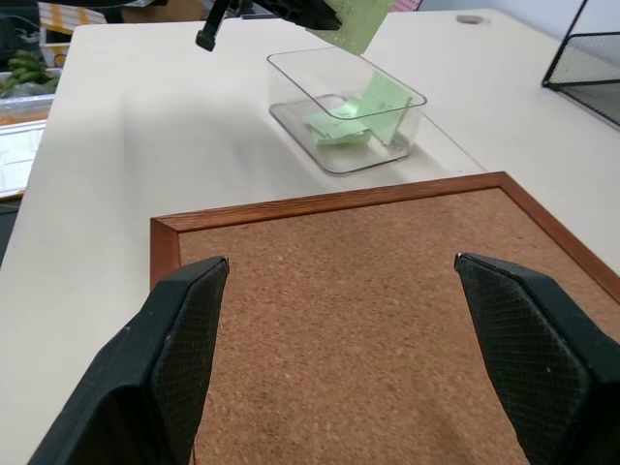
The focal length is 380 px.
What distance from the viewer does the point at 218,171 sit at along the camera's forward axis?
0.320m

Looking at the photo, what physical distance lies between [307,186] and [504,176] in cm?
16.8

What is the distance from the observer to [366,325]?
21.2 cm

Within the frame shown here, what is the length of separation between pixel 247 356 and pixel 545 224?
0.779 feet

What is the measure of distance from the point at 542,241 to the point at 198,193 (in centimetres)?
25.7

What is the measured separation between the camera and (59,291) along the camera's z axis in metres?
0.227

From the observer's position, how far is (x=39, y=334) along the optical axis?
0.677 ft

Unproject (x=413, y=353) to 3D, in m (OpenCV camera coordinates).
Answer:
(0.057, 0.064, 0.201)

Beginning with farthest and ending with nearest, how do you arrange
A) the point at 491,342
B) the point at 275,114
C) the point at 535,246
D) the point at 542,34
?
the point at 542,34
the point at 275,114
the point at 535,246
the point at 491,342

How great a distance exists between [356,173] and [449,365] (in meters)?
0.181

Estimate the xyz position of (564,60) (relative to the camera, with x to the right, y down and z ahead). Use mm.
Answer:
(349, -233, 508)

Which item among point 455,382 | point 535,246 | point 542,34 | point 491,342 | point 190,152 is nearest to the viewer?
point 491,342

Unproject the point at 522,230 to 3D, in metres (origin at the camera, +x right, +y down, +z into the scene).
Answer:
(0.160, -0.002, 0.278)

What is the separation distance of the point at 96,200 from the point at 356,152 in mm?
221

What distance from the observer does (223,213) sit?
270 mm

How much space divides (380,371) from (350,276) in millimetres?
62

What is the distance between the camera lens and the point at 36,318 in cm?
21.4

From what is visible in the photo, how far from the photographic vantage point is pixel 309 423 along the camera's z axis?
17.3 centimetres

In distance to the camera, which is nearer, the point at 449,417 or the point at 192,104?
the point at 449,417

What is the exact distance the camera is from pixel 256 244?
0.824 feet

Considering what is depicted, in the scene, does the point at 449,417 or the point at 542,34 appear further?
the point at 542,34

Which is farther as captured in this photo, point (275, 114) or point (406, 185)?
point (275, 114)

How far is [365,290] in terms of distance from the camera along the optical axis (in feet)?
0.752
